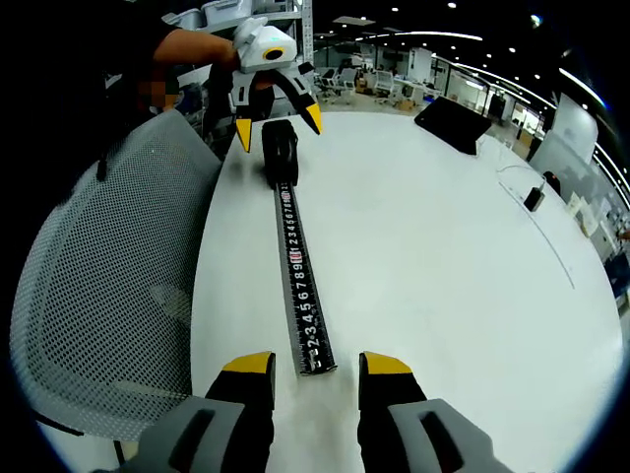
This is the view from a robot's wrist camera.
Q1. Estimate the distance between the camera and point (280, 387).
A1. 12.7cm from the camera.

Q2. Depth of point (379, 302) from the viewer?
A2. Maybe 17.0cm.

Q3. Is point (262, 326) farther from the camera than point (333, 426)? Answer yes or no.
A3. yes

Q4. distance from camera to point (328, 383)?
A4. Close to 12.9cm.

Q5. Could you tell me how far apart point (379, 302) and point (328, 383) really are?
A5. They're about 8.1cm apart.

Q6. How far away from the viewer does point (339, 341) sit?
A6. Around 15.0cm.

